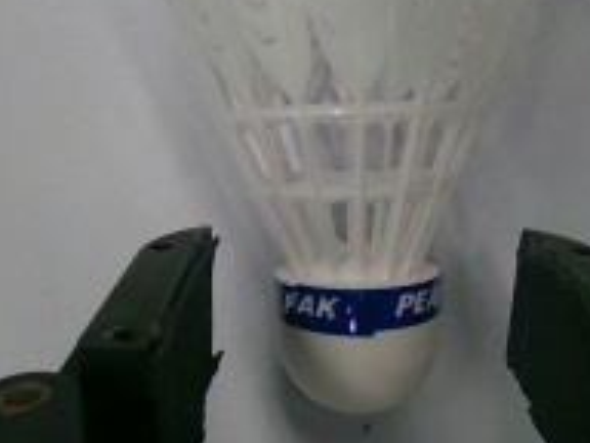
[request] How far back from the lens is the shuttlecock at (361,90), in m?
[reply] ~0.083 meters
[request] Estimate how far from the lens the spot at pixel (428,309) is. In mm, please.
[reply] ~96 millimeters
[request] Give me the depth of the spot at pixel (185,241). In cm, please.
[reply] ~8.9 centimeters
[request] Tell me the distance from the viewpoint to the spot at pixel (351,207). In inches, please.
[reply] ~3.5 inches
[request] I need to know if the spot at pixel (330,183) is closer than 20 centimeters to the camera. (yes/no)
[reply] yes
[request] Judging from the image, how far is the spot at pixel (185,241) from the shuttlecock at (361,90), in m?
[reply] ~0.030 meters
